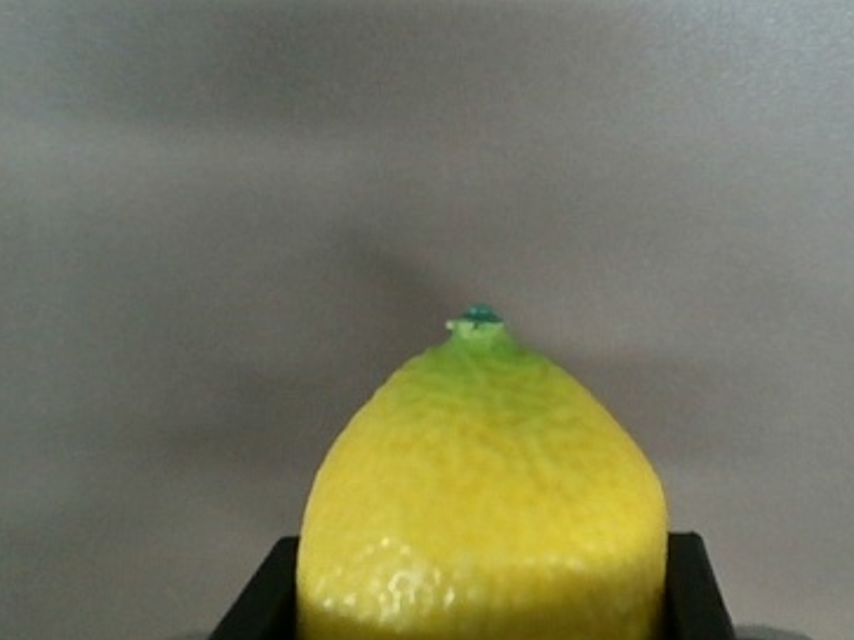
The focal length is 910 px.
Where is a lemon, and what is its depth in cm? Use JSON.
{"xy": [488, 516], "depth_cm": 11.5}
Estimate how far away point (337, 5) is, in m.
0.207
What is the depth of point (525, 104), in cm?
21.1
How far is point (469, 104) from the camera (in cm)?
21.1
